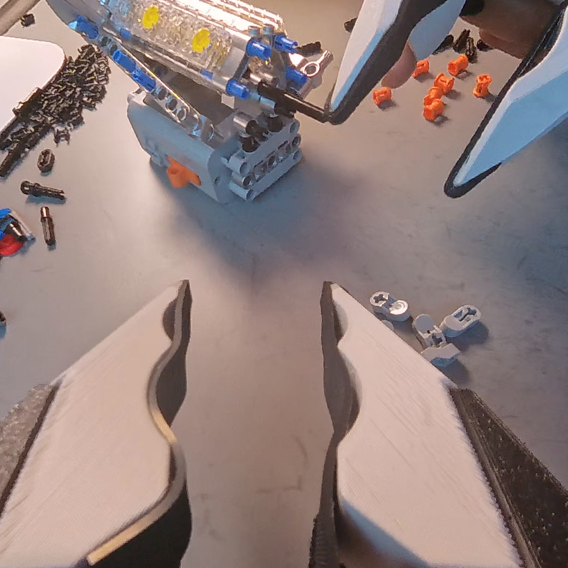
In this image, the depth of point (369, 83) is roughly 16 cm.
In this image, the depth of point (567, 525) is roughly 7 cm.
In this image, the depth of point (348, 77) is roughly 15 cm.
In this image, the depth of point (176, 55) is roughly 21 cm.
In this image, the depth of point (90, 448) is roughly 8 cm.
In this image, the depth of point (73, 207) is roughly 25 cm.
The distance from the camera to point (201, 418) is 18 cm.
